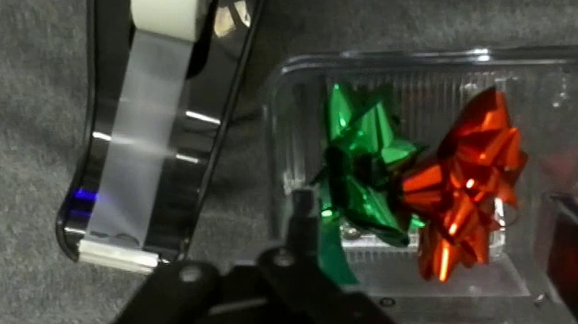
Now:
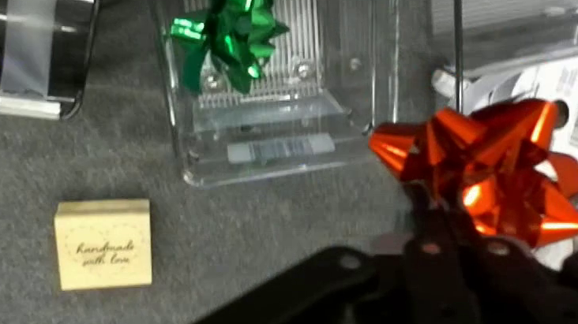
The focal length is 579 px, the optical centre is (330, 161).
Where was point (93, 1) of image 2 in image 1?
[220, 121]
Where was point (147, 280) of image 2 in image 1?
out of view
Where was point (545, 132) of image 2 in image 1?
out of view
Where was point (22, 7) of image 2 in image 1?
[132, 126]
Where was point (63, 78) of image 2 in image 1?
[168, 220]
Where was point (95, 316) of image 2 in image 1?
out of view
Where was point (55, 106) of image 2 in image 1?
[152, 258]
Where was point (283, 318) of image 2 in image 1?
on the gripper
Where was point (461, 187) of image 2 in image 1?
moved
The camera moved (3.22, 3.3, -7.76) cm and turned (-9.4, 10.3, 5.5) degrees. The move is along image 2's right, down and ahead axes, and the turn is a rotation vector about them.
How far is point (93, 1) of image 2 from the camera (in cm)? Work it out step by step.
In image 1: (220, 121)
Lens distortion: small
Corrected for the turn = (220, 121) rotated by (9.4, -10.3, -5.5) degrees = (94, 36)
Shift in y = 36 - 1 = 35 px
Pixels from centre = 36 - 161 = -125 px
Depth = (focal length * move down - pixels from centre * move ahead) / shift = (579 * 3.3 - (-125) * (-7.76)) / 35 = (1910.7 - 970) / 35 = 940.7 / 35 = 26.9 cm
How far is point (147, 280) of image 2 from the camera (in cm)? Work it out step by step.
In image 1: out of view, so can't triangulate
Estimated depth: about 35.3 cm
